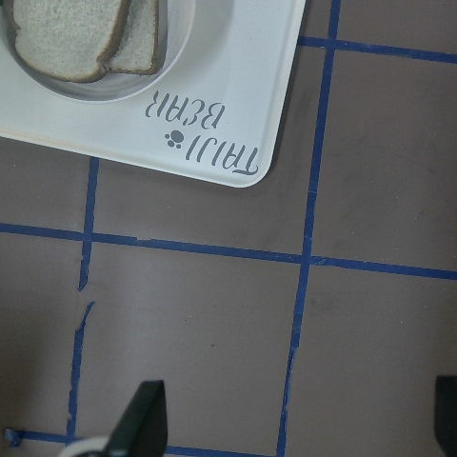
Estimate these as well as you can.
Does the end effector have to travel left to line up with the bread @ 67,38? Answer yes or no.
yes
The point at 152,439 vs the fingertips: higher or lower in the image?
lower
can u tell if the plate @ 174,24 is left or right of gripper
left
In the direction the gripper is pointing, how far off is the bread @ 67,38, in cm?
29.9 cm
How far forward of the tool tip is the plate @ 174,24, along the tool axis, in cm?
34.5 cm
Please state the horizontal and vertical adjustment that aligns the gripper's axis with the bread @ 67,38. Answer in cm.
20.7 cm left; 21.3 cm up
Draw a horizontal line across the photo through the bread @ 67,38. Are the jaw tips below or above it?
below
